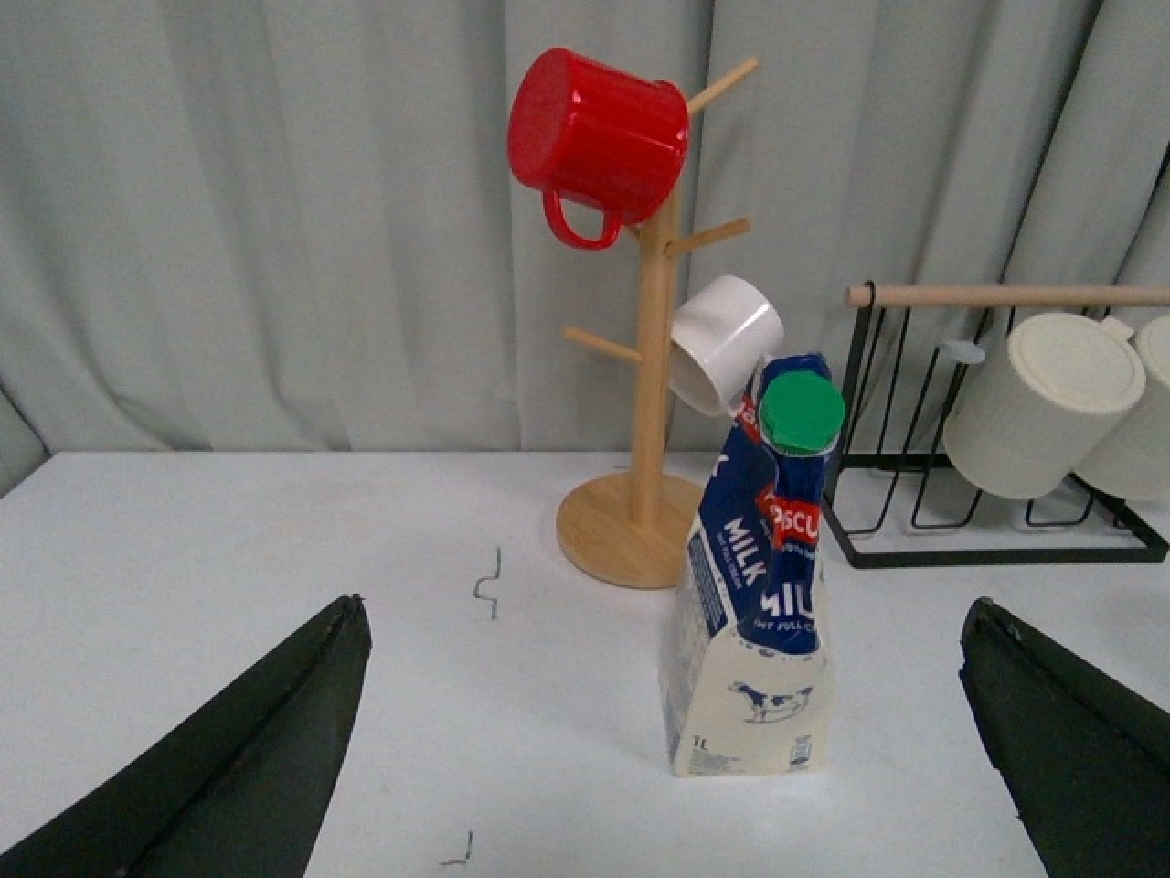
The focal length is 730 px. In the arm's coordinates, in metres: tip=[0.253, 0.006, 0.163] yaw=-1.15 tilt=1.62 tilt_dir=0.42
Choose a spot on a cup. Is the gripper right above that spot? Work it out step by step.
Cup: at (598, 136)
Going straight down, the gripper lands: below the picture
Error right in the picture ≈ -0.001 m
Error up in the picture ≈ 0.293 m
Picture right, in the arm's axes = (cos(yaw), sin(yaw)) = (cos(-1.15), sin(-1.15)) = (0.408, -0.913)
Picture up, in the arm's axes = (-sin(yaw), cos(yaw)) = (0.913, 0.408)
Move = error right × picture right + error up × picture up = -0.001 × (0.408, -0.913) + 0.293 × (0.913, 0.408) = (0.267, 0.120) m
Target = tip + move = (0.253, 0.006) + (0.267, 0.120) = (0.520, 0.126) m
Distance to move = √(0.267² + 0.120²) = 0.293 m
Lined up (within 0.02 m)? 0.293 ≥ 0.02, so no
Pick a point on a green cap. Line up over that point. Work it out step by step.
Green cap: at (801, 406)
Going straight down, the gripper lands: below the picture
Error right in the picture ≈ 0.072 m
Error up in the picture ≈ 0.163 m
Picture right, in the arm's axes = (cos(yaw), sin(yaw)) = (cos(-1.15), sin(-1.15)) = (0.408, -0.913)
Picture up, in the arm's axes = (-sin(yaw), cos(yaw)) = (0.913, 0.408)
Move = error right × picture right + error up × picture up = 0.072 × (0.408, -0.913) + 0.163 × (0.913, 0.408) = (0.178, 0.001) m
Target = tip + move = (0.253, 0.006) + (0.178, 0.001) = (0.431, 0.007) m
Distance to move = √(0.178² + 0.001²) = 0.178 m
Lined up before the move (within 0.02 m)? 0.178 ≥ 0.02, so no
